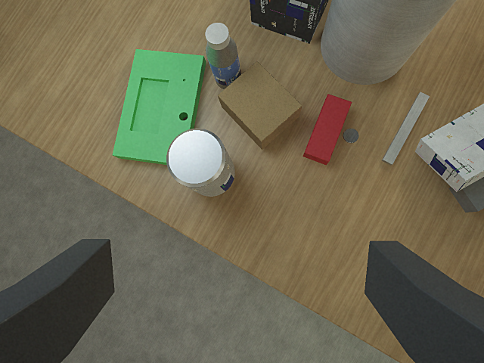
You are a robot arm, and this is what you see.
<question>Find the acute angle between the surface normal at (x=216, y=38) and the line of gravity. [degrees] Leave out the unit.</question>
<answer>0</answer>
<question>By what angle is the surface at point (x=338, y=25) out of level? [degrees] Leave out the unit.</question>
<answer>90</answer>
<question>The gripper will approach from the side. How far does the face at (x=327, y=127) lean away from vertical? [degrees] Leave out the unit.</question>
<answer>90</answer>
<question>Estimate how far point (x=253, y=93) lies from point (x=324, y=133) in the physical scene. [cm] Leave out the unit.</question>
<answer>11.9</answer>
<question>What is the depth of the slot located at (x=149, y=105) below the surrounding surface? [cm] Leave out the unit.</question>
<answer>0.8</answer>
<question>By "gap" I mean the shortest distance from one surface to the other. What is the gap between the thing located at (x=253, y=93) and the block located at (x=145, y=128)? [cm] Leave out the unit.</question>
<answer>3.9</answer>
